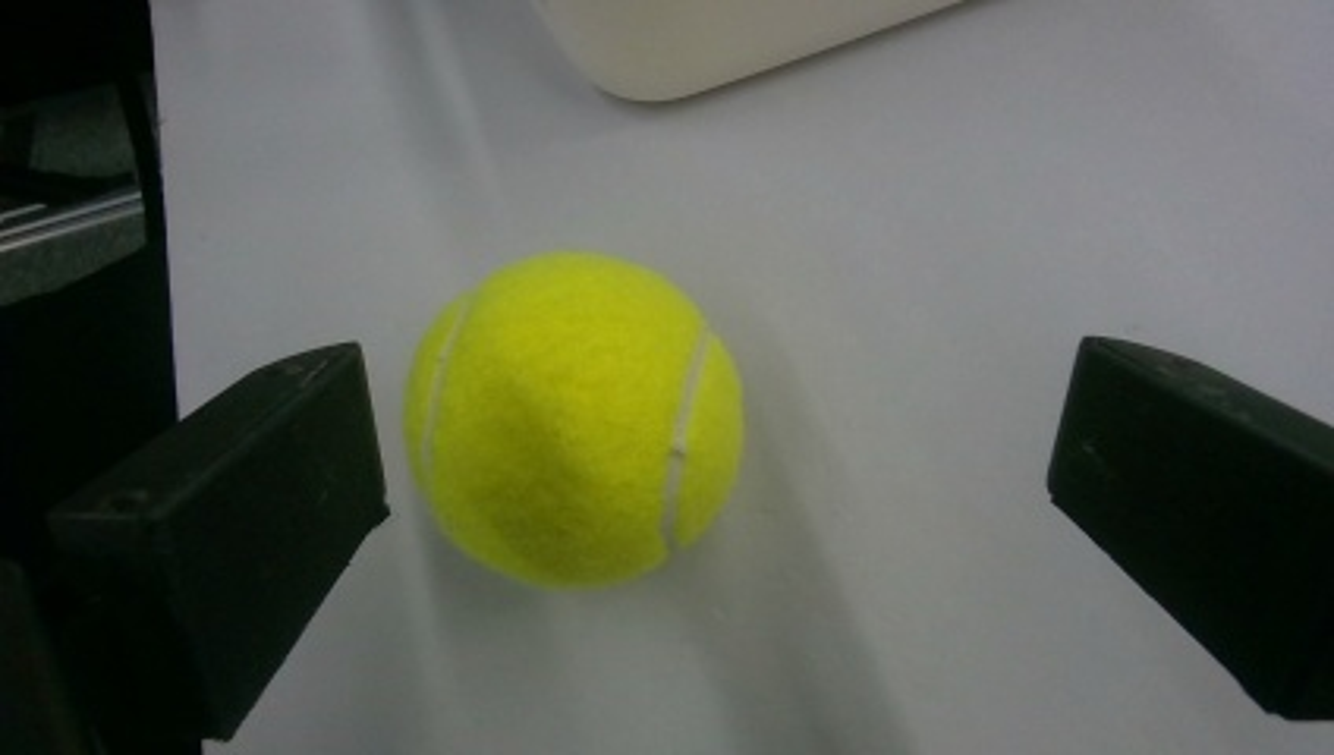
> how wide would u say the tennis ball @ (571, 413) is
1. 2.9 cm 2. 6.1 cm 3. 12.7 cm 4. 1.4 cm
2. 6.1 cm
